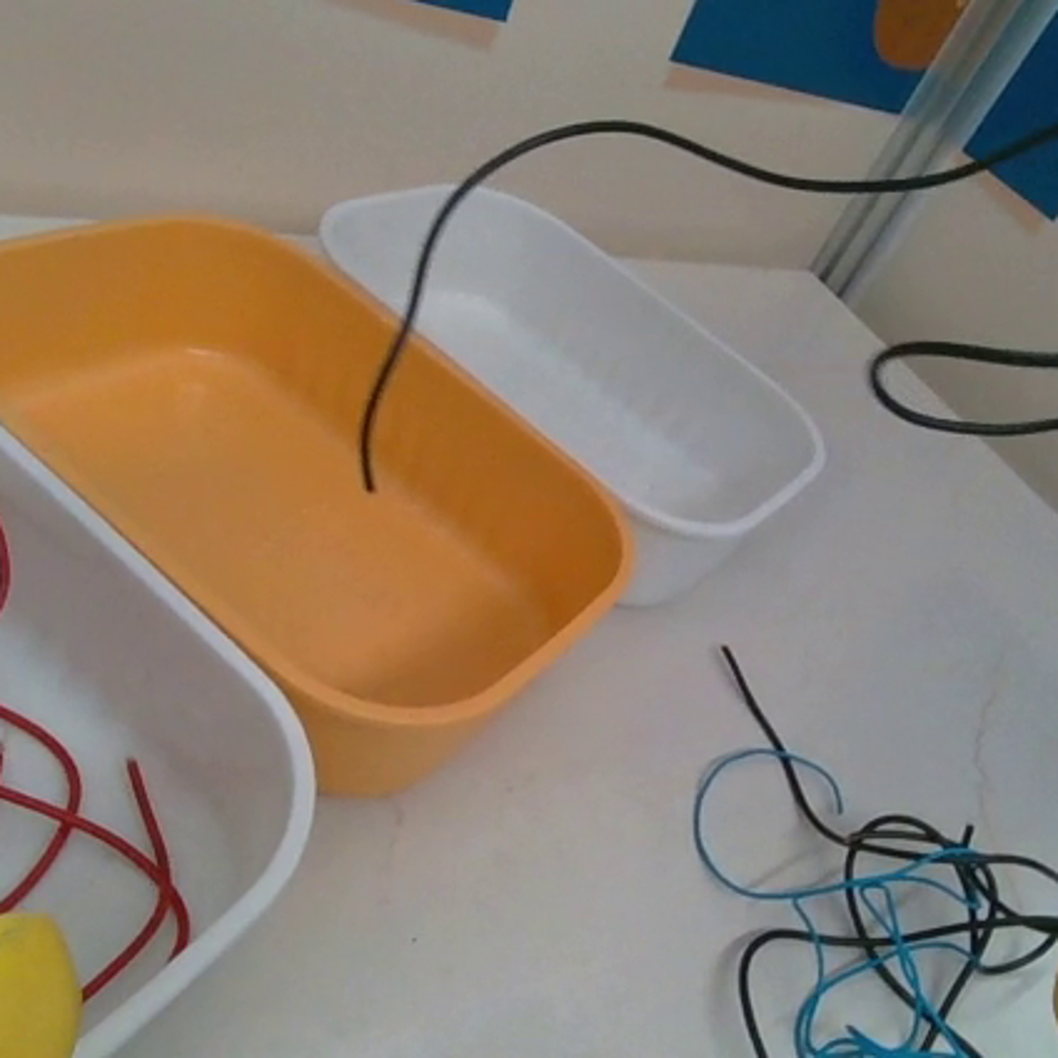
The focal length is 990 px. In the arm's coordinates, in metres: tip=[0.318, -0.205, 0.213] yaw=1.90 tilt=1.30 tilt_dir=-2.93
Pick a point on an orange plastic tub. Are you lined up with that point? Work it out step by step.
Orange plastic tub: pixel (183, 363)
Going straight down, the gripper lands: below the image
Gap right in the image: about -0.103 m
Gap up in the image: about 0.339 m
Image right, in the arm's axes = (cos(yaw), sin(yaw)) = (cos(1.90), sin(1.90)) = (-0.323, 0.946)
Image up, in the arm's axes = (-sin(yaw), cos(yaw)) = (-0.946, -0.323)
Move = gap right * image right + gap up * image up = -0.103 * (-0.323, 0.946) + 0.339 * (-0.946, -0.323) = (-0.287, -0.207) m
New position = tip + move = (0.318, -0.205) + (-0.287, -0.207) = (0.031, -0.412) m
Length of the move = sqrt((-0.287)^2 + (-0.207)^2) = 0.354 m
Lined up (within 0.02 m)? 0.354 >= 0.02, so no
